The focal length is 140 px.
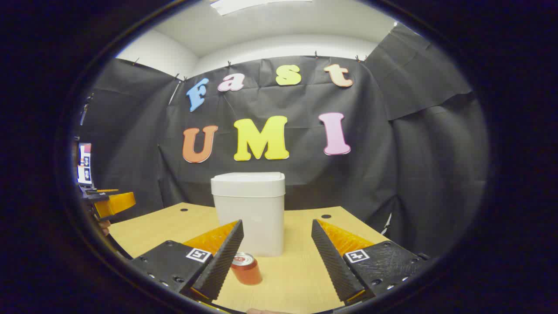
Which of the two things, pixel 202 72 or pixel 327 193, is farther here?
pixel 202 72

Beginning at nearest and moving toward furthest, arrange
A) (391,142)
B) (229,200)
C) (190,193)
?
(229,200) < (391,142) < (190,193)

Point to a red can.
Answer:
[246,268]

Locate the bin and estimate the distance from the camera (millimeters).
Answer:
[250, 209], 338 millimeters

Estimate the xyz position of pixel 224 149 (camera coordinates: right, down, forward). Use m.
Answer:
(-0.372, -0.087, 0.874)

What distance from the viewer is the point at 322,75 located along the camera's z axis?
83.3 centimetres

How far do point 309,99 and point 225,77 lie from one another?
0.773m

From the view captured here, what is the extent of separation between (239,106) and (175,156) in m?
0.667

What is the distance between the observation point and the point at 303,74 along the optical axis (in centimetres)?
87.0

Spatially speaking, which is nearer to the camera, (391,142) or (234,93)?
(391,142)

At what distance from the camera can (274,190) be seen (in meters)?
0.337

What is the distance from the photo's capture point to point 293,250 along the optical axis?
397 millimetres

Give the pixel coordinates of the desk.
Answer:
[301,279]

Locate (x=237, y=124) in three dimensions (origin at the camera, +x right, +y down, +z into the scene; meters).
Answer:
(-0.290, -0.282, 0.884)

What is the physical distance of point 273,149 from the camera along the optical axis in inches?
33.59

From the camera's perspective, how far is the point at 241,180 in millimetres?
335

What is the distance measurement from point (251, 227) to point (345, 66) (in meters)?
1.322

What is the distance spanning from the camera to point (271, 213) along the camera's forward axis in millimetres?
339

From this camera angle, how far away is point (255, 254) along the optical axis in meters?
0.351

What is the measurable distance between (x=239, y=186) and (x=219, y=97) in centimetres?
96.0
